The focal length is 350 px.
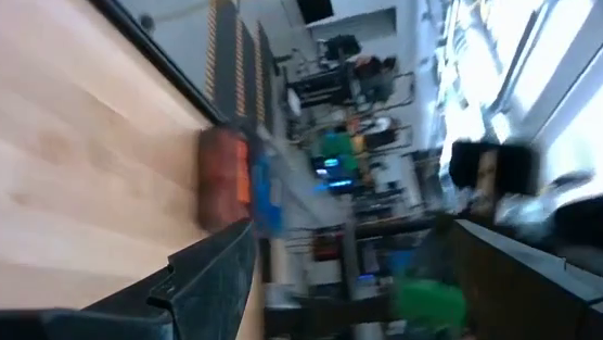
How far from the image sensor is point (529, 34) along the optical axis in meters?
3.10

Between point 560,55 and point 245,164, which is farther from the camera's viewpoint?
point 560,55

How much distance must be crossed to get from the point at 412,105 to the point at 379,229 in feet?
12.70

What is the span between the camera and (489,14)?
368.4 centimetres

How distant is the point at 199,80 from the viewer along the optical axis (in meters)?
2.40

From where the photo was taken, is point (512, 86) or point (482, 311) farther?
point (512, 86)

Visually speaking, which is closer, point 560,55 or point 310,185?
point 560,55

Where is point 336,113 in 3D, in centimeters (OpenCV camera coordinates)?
(50.7, -80.0, 501.9)

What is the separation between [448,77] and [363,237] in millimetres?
3806

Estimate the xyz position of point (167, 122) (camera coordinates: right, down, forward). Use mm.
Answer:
(-200, -71, 536)

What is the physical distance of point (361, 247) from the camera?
1.33 metres

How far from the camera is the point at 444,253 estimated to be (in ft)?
0.73

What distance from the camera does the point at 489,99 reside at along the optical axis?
404.7 centimetres

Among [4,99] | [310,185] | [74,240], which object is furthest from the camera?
[310,185]

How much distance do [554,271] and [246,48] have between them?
359.8cm

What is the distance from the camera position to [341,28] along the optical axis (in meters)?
4.80

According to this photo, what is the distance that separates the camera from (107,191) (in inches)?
15.63

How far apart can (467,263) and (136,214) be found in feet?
1.39

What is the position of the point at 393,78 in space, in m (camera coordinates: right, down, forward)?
(1.159, -1.147, 4.410)

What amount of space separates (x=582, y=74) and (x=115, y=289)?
346.2cm

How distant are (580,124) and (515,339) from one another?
11.785 ft

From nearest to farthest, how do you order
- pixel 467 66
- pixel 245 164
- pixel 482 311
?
1. pixel 482 311
2. pixel 245 164
3. pixel 467 66

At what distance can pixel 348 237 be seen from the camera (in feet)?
4.35
